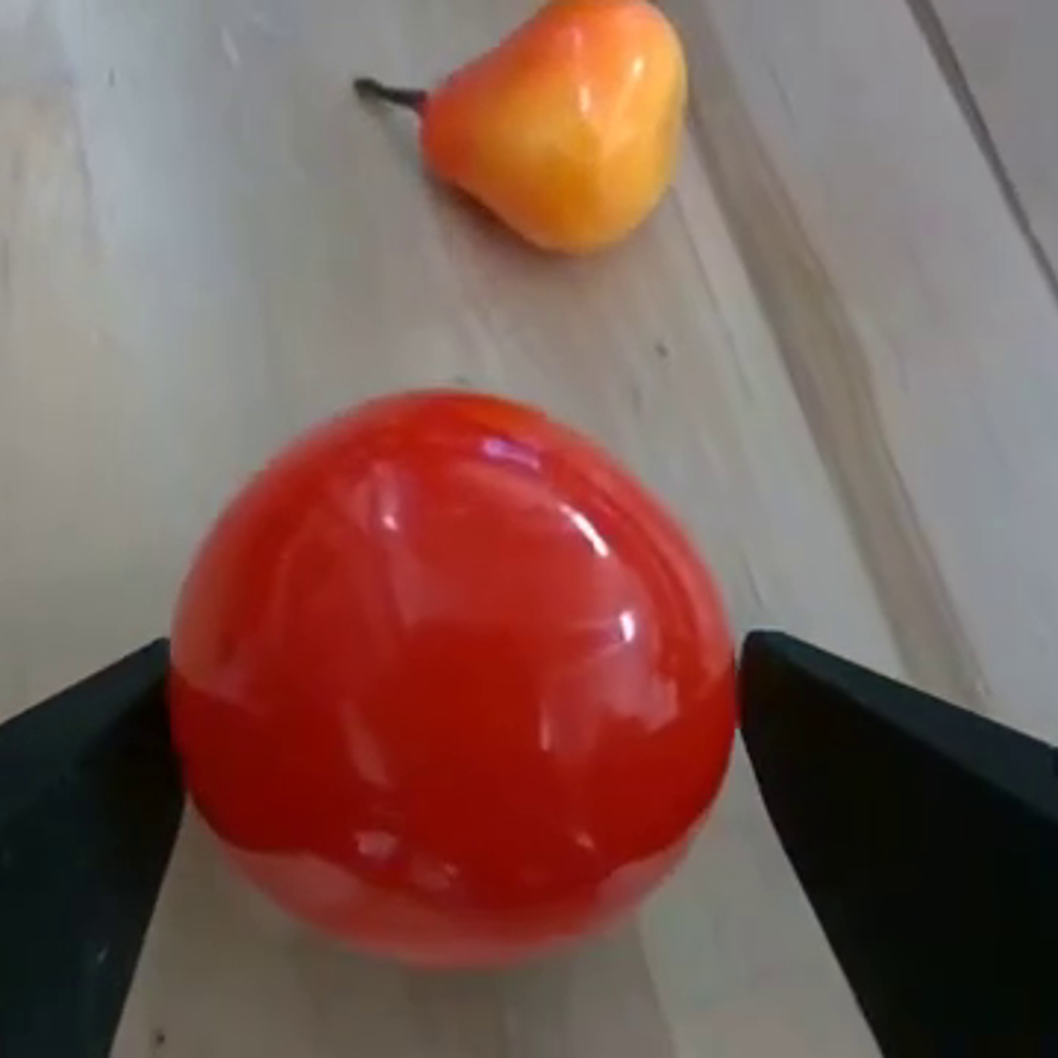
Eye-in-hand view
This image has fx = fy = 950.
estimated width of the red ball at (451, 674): 0.050 m
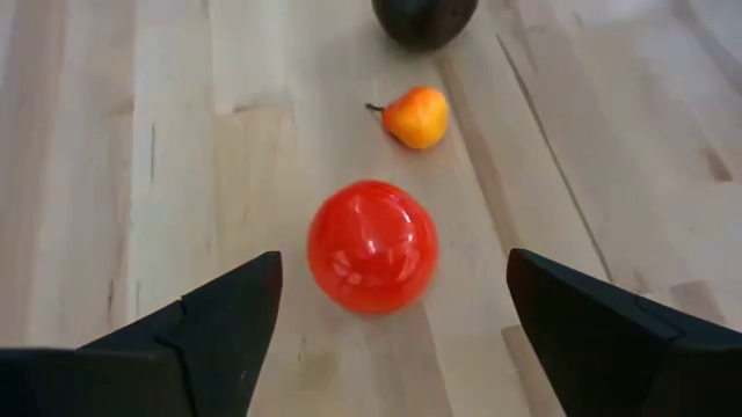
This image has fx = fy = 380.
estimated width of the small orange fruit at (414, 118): 0.034 m
